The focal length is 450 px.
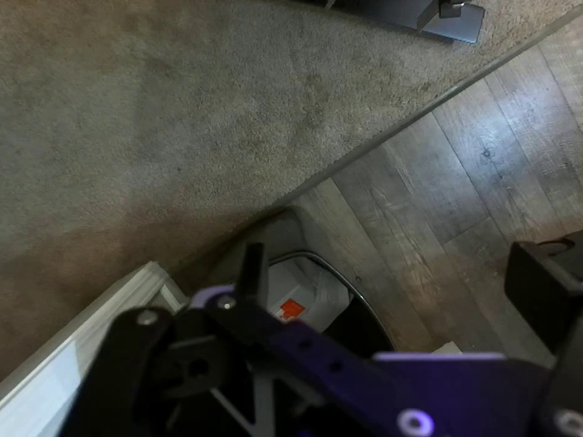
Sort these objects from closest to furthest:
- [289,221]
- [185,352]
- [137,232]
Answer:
1. [185,352]
2. [289,221]
3. [137,232]

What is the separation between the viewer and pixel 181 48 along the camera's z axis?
42.88 inches

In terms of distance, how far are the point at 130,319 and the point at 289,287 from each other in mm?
843

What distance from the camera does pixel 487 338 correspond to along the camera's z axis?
127.8 centimetres

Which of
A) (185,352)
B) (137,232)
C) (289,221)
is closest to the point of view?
(185,352)

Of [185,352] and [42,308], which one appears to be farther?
[42,308]

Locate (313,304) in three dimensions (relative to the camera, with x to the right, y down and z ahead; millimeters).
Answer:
(47, 187, 968)

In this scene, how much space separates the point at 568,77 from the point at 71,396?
1285 millimetres

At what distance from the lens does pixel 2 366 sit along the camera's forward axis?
4.156 ft

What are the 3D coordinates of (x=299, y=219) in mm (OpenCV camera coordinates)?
(18, 2, 1046)

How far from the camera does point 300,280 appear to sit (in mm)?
964

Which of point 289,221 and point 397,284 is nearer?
point 289,221

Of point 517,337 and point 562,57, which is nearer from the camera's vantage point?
point 562,57

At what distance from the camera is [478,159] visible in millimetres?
1161

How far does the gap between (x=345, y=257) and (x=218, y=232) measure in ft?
1.148

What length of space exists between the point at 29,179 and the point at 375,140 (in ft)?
2.895

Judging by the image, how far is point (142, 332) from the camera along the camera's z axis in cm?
10.3

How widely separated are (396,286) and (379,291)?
49 millimetres

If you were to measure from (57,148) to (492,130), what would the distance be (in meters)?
1.106

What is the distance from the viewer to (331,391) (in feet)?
0.256

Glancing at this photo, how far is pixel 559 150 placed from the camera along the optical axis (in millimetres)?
1155

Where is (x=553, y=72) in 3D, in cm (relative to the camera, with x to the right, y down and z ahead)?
(66.7, -37.2, 111.3)

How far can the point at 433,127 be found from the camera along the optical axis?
3.748 feet
